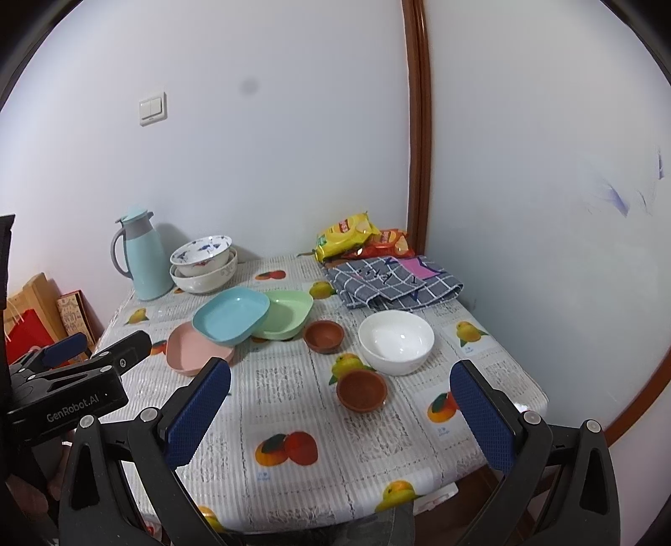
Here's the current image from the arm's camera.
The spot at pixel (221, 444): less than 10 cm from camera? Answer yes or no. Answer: No.
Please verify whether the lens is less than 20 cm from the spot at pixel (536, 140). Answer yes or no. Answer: No.
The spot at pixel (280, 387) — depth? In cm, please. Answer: 37.9
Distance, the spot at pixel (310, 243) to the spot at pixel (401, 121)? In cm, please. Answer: 50.5
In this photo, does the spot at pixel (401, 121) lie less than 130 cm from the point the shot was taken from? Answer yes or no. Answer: Yes.
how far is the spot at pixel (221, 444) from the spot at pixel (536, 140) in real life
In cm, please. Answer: 76.0
